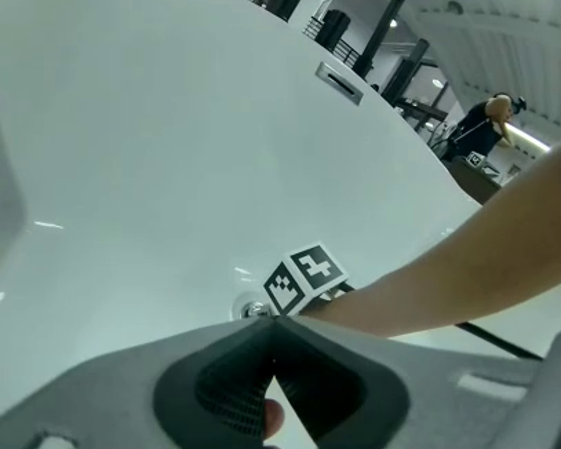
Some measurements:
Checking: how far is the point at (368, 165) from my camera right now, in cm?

approximately 42.9 centimeters

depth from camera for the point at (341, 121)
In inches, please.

approximately 14.0 inches

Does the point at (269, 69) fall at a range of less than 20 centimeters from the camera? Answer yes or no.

no

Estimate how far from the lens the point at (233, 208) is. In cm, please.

approximately 37.3 centimeters

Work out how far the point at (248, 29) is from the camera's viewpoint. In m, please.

approximately 0.232 meters

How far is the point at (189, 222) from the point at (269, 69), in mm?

approximately 288 millimeters

